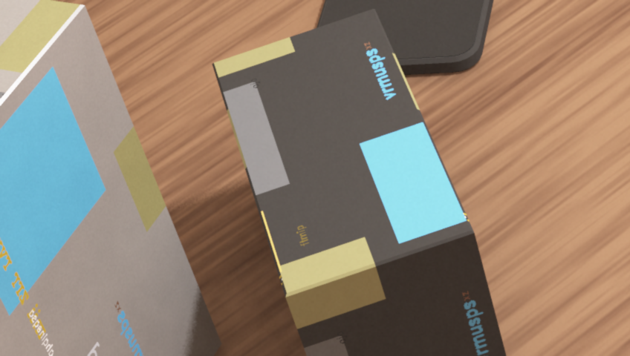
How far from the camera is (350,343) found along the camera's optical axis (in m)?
0.621

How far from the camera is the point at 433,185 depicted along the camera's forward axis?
2.039 ft

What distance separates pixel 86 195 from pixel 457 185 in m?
0.172

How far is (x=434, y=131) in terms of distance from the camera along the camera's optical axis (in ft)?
2.455

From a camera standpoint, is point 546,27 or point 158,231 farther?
point 546,27

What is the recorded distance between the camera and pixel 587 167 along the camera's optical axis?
0.713 m

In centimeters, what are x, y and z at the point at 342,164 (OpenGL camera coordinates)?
(0.9, 0.5, -64.0)

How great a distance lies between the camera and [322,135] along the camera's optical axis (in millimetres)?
653

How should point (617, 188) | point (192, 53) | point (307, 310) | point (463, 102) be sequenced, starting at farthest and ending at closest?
point (192, 53), point (463, 102), point (617, 188), point (307, 310)

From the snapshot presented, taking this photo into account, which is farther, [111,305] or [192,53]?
[192,53]

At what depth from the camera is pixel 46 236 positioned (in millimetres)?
590

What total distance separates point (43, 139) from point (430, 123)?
0.700ft

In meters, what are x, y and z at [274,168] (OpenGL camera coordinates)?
(-0.014, 0.003, -0.647)

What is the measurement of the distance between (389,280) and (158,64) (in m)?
0.248

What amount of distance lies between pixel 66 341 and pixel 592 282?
0.611 feet

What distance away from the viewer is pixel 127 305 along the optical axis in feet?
2.082

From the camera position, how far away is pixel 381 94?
2.171ft
